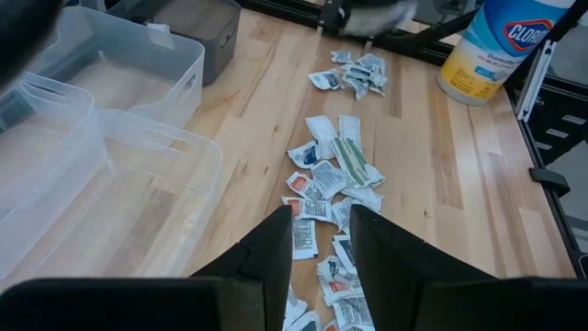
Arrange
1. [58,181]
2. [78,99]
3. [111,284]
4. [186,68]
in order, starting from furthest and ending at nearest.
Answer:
[186,68] > [78,99] > [58,181] > [111,284]

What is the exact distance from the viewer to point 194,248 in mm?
308

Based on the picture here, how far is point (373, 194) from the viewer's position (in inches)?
15.14

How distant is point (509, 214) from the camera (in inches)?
16.26

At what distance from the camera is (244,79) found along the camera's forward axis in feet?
1.607

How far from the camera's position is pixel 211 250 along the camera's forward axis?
0.309m

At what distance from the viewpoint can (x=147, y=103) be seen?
419mm

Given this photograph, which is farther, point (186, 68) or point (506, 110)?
point (506, 110)

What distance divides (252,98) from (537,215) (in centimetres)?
45.2

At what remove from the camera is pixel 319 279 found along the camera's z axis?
310 millimetres

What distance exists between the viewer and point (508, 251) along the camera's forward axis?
375mm

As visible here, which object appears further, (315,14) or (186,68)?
(315,14)

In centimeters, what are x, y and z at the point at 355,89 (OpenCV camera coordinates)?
(10.3, -13.8, 52.0)

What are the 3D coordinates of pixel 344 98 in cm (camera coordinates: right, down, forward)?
(8.3, -11.8, 50.6)

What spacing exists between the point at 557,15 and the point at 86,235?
2.199 feet

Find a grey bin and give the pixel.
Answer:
(197, 37)

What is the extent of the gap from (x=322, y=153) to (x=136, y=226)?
0.242 metres

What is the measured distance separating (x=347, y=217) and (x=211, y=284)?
32.8 cm
